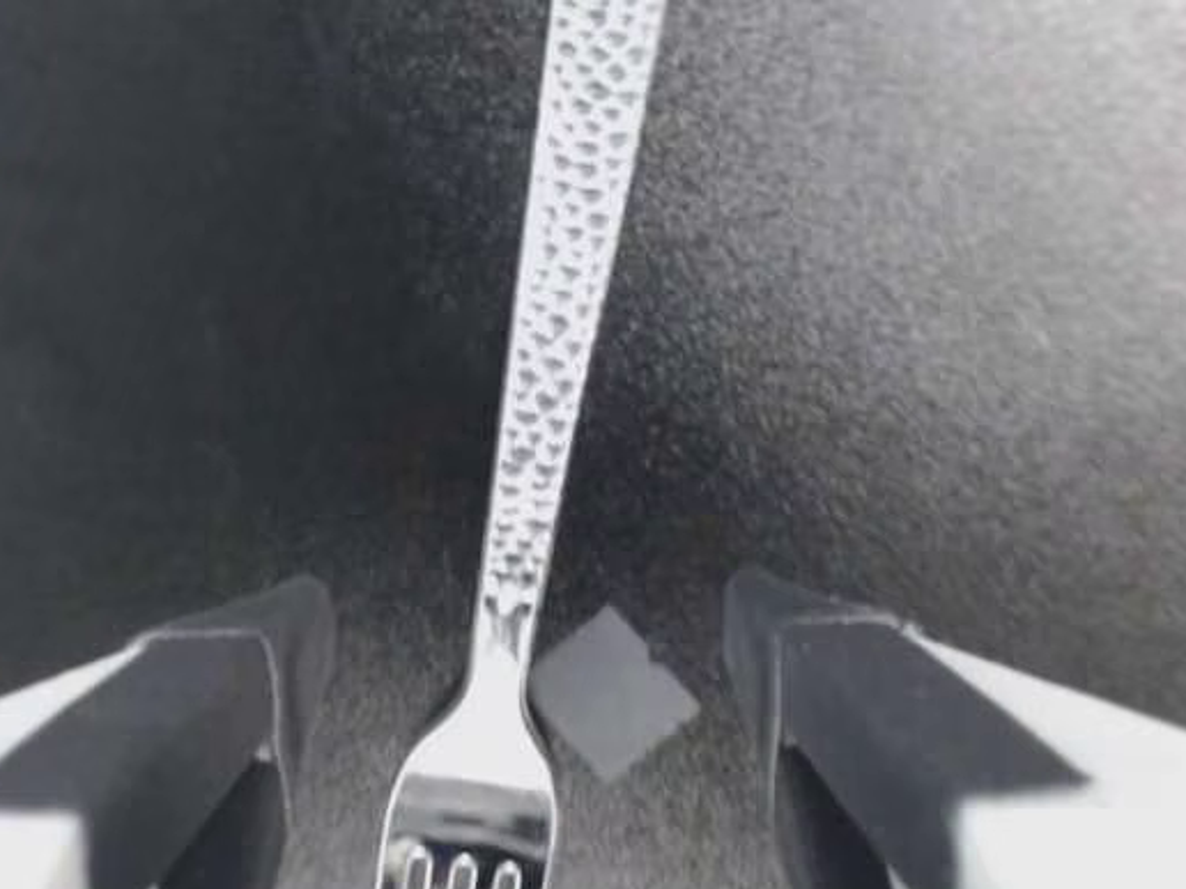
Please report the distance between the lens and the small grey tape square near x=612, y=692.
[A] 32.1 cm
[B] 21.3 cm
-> [B] 21.3 cm
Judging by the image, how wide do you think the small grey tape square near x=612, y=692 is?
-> 2.1 cm
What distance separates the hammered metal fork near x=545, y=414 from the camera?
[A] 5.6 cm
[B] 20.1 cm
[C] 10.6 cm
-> [B] 20.1 cm
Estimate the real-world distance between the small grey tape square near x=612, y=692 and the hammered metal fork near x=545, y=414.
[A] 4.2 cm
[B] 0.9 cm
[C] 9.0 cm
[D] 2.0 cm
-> [A] 4.2 cm
